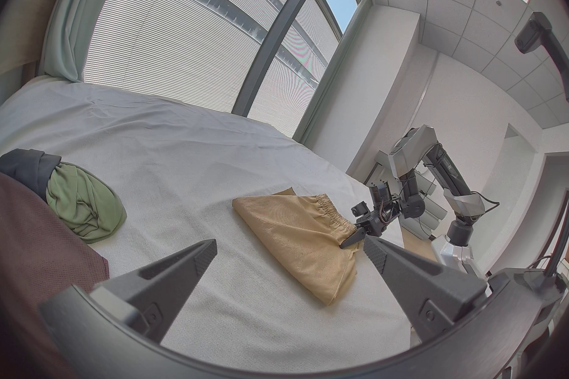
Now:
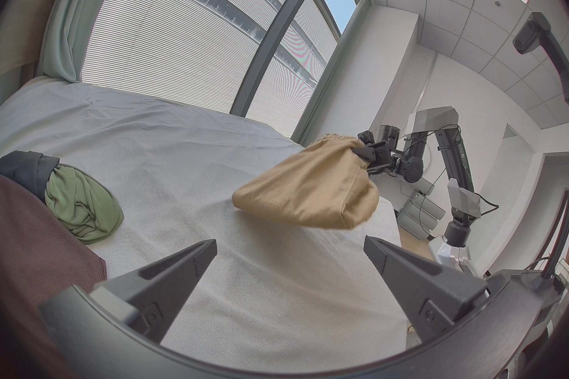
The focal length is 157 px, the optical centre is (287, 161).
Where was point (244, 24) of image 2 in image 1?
[245, 24]
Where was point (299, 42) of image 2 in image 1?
[300, 42]
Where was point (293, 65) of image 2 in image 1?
[294, 65]
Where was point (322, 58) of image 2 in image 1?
[323, 58]
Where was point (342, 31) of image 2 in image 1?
[344, 31]
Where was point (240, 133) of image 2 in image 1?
[242, 132]
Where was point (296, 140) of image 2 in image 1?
[297, 140]
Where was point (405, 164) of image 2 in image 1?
moved
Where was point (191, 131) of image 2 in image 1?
[193, 130]
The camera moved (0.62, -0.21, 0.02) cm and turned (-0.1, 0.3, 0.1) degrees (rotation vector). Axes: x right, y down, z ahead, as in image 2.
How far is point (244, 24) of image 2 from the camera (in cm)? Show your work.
In image 1: (245, 24)
Lens distortion: too large to triangulate
Depth by eye ≈ 104.7 cm
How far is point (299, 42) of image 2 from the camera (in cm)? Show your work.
In image 1: (300, 42)
Lens distortion: too large to triangulate
Depth by eye ≈ 146.0 cm
